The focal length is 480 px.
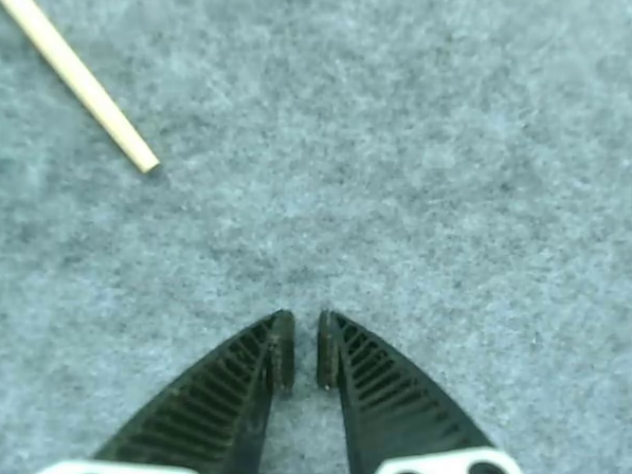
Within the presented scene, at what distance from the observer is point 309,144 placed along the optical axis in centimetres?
11.5

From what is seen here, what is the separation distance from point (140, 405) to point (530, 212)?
11.0 cm

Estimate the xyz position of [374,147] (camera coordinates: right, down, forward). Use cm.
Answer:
(1.4, -2.2, 11.7)

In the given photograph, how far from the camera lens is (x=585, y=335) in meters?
0.129

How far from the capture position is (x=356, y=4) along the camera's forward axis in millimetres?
112

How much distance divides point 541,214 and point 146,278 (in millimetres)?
100

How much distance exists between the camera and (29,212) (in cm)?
11.1

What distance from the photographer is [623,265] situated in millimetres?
127

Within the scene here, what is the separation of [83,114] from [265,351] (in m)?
0.067

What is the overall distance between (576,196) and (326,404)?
8.4 centimetres

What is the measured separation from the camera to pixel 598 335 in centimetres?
12.9

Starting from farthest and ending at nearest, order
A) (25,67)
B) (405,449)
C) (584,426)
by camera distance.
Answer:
(584,426) → (25,67) → (405,449)

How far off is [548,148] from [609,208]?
2.4 cm

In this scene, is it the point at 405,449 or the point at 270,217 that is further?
the point at 270,217

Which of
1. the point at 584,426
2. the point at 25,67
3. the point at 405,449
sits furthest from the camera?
the point at 584,426

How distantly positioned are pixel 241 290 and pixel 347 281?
26 millimetres

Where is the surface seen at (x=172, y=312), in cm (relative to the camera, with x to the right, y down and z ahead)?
(-3.5, 1.8, 11.7)

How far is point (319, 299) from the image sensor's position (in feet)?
0.394

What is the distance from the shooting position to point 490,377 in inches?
5.02

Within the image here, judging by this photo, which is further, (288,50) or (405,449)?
(288,50)

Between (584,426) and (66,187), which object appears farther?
(584,426)

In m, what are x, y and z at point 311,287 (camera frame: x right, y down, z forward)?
(-0.001, 0.013, 0.120)

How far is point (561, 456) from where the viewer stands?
13.3 centimetres
